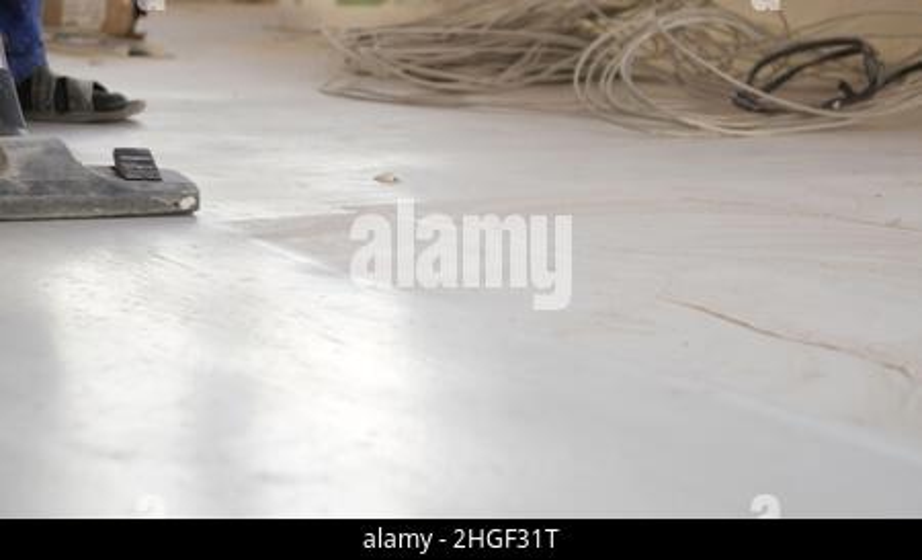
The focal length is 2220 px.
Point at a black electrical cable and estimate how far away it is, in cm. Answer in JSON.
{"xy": [820, 58], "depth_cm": 497.3}
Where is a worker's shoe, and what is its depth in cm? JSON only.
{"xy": [72, 101], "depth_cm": 446.9}
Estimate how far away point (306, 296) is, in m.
3.18
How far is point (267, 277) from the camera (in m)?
3.25
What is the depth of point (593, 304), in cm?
317.6
